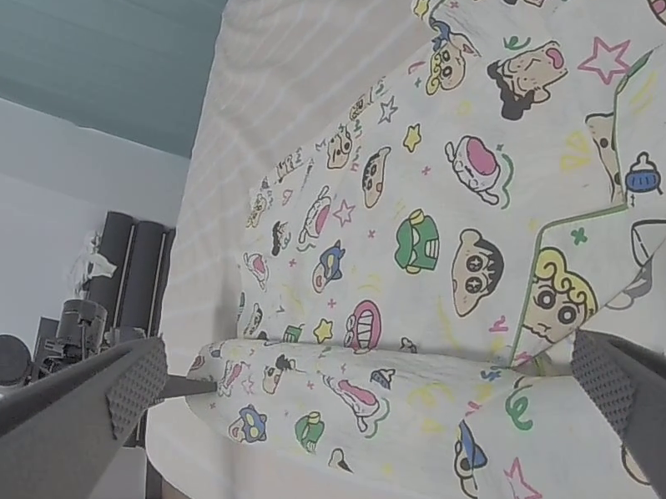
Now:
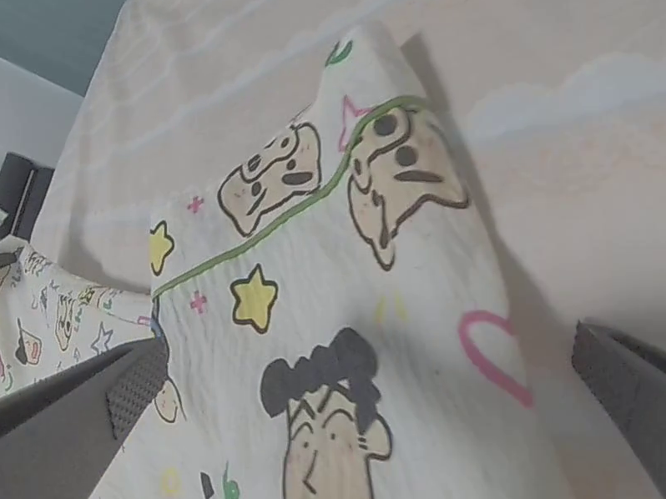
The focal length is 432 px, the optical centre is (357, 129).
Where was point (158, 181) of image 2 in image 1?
[359, 50]
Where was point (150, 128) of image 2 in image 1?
[330, 44]
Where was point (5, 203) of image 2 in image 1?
[112, 256]
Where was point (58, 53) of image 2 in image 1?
[153, 118]
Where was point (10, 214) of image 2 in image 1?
[118, 265]
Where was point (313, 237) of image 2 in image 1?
out of view
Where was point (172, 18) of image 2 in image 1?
out of view
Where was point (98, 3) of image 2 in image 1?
[180, 59]
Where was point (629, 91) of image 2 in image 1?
out of view
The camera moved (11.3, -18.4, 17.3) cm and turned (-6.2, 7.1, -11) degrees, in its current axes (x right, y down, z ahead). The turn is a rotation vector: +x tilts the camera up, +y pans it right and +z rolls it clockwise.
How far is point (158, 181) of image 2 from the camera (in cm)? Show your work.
In image 1: (359, 50)
Lens distortion: too large to triangulate
Depth: about 30.3 cm
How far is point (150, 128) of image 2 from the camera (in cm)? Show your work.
In image 1: (330, 44)
Lens distortion: too large to triangulate
Depth: about 37.4 cm
